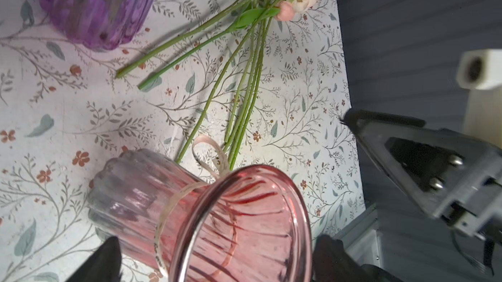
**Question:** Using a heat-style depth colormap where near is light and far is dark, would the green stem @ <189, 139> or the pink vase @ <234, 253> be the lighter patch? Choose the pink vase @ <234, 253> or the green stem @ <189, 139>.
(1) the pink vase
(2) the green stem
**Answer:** 1

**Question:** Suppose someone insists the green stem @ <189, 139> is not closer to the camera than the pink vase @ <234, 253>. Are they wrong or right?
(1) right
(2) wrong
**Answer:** 1

